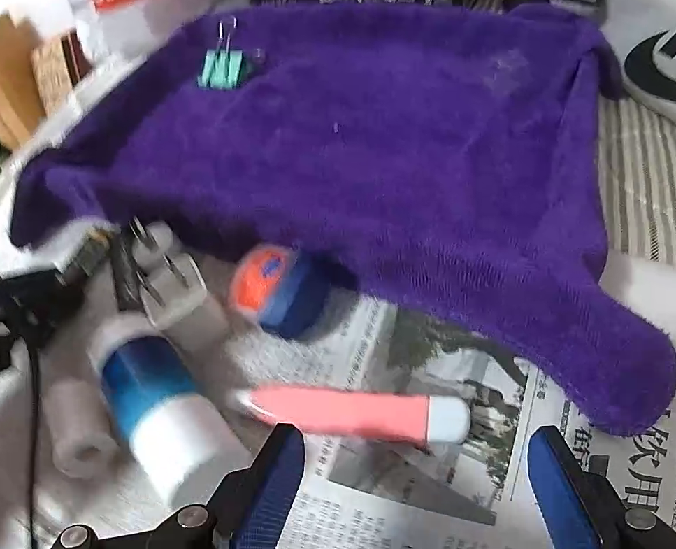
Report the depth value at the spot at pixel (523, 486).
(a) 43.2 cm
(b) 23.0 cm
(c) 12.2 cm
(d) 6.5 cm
c
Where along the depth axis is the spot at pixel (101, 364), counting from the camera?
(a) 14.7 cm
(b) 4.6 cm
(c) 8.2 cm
a
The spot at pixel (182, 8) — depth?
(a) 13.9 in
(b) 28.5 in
a
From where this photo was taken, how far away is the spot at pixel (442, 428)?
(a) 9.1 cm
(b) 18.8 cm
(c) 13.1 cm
c
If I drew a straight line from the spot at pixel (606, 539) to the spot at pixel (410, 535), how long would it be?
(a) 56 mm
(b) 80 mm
b
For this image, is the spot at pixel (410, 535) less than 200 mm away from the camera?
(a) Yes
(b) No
a
